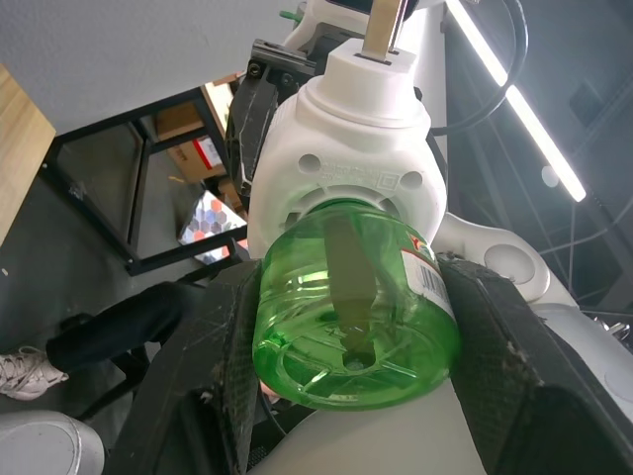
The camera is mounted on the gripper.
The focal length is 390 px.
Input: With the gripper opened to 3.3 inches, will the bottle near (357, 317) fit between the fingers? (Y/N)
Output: Y
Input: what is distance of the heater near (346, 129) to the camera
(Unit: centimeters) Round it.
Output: 9 centimeters
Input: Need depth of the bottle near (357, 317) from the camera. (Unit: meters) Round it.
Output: 0.07 meters
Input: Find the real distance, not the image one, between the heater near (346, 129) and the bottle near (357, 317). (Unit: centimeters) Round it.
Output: 4 centimeters
